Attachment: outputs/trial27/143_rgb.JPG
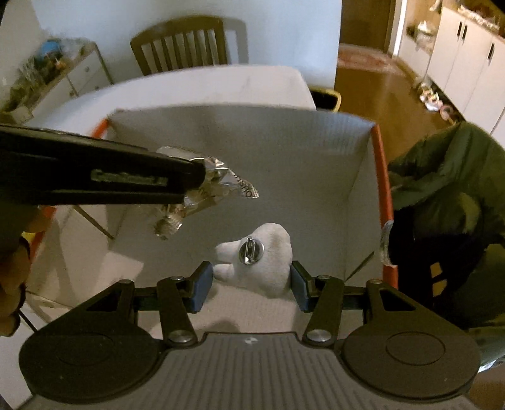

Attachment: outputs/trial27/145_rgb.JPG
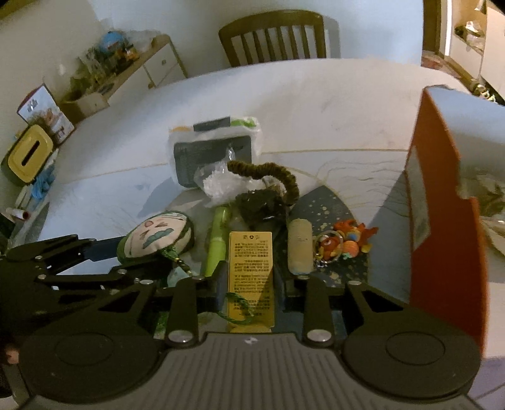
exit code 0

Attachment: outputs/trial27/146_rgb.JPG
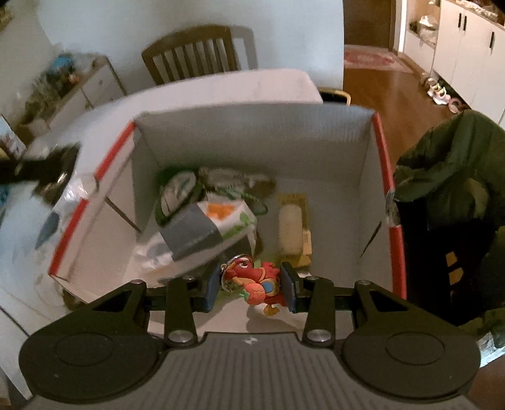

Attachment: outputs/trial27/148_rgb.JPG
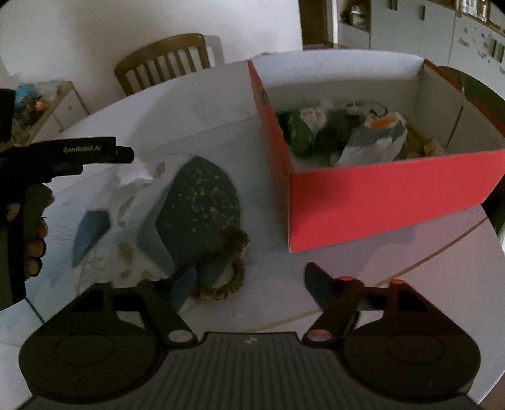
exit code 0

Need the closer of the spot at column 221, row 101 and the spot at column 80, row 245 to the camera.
The spot at column 80, row 245

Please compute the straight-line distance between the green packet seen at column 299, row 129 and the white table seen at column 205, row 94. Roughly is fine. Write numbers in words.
Ten inches

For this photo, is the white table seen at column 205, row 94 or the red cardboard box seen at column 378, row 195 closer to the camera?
The red cardboard box

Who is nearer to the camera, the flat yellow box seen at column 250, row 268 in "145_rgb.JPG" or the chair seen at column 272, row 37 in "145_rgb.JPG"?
The flat yellow box

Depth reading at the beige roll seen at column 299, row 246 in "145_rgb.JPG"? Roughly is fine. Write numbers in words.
Eight inches

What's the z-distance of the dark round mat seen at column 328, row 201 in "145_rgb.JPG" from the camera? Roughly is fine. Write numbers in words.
Ten inches

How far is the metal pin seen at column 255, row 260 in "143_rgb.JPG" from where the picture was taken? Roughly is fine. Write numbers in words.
Five inches

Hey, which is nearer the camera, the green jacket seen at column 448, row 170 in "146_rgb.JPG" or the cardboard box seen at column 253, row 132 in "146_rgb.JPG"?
The cardboard box

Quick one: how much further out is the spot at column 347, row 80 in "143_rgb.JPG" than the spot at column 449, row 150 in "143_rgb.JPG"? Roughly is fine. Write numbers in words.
Forty-nine inches

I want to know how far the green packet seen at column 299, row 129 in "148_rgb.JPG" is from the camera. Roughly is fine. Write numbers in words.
Ten inches

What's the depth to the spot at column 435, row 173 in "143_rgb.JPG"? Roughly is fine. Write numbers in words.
Seventeen inches

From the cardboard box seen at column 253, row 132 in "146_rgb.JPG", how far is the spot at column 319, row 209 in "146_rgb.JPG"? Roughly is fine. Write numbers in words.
Four inches

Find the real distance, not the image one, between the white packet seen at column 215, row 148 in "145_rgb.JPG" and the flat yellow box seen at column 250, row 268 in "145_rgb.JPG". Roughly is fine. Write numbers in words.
Six inches

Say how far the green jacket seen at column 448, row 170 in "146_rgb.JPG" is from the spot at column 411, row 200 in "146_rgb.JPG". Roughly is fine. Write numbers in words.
Six inches

